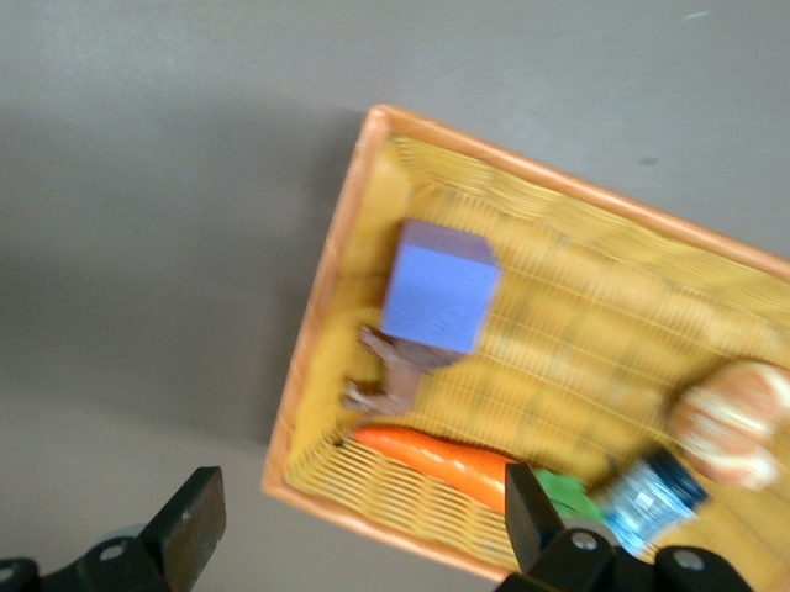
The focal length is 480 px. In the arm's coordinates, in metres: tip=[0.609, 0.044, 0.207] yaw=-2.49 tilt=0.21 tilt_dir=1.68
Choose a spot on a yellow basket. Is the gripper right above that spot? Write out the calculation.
Yellow basket: at (623, 301)
Where the gripper would land: (402, 328)
Error right in the picture ≈ 0.156 m
Error up in the picture ≈ 0.000 m
Picture right, in the arm's axes = (cos(yaw), sin(yaw)) = (cos(-2.49), sin(-2.49)) = (-0.795, -0.606)
Picture up, in the arm's axes = (-sin(yaw), cos(yaw)) = (0.606, -0.795)
Move = error right * picture right + error up * picture up = 0.156 * (-0.795, -0.606) + 0.000 * (0.606, -0.795) = (-0.124, -0.095) m
New position = tip + move = (0.609, 0.044) + (-0.124, -0.095) = (0.485, -0.051) m
Distance to move = sqrt((-0.124)^2 + (-0.095)^2) = 0.156 m
Lined up (within 0.02 m)? 0.156 >= 0.02, so no
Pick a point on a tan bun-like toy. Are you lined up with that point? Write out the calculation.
Tan bun-like toy: at (725, 419)
Where the gripper would land: (402, 328)
Error right in the picture ≈ 0.220 m
Error up in the picture ≈ -0.071 m
Picture right, in the arm's axes = (cos(yaw), sin(yaw)) = (cos(-2.49), sin(-2.49)) = (-0.795, -0.606)
Picture up, in the arm's axes = (-sin(yaw), cos(yaw)) = (0.606, -0.795)
Move = error right * picture right + error up * picture up = 0.220 * (-0.795, -0.606) + (-0.071) * (0.606, -0.795) = (-0.218, -0.077) m
New position = tip + move = (0.609, 0.044) + (-0.218, -0.077) = (0.391, -0.033) m
Distance to move = sqrt((-0.218)^2 + (-0.077)^2) = 0.231 m
Lined up (within 0.02 m)? 0.231 >= 0.02, so no
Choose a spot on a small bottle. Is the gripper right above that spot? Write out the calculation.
Small bottle: at (657, 496)
Where the gripper would land: (402, 328)
Error right in the picture ≈ 0.185 m
Error up in the picture ≈ -0.137 m
Picture right, in the arm's axes = (cos(yaw), sin(yaw)) = (cos(-2.49), sin(-2.49)) = (-0.795, -0.606)
Picture up, in the arm's axes = (-sin(yaw), cos(yaw)) = (0.606, -0.795)
Move = error right * picture right + error up * picture up = 0.185 * (-0.795, -0.606) + (-0.137) * (0.606, -0.795) = (-0.230, -0.003) m
New position = tip + move = (0.609, 0.044) + (-0.230, -0.003) = (0.379, 0.041) m
Distance to move = sqrt((-0.230)^2 + (-0.003)^2) = 0.230 m
Lined up (within 0.02 m)? 0.230 >= 0.02, so no
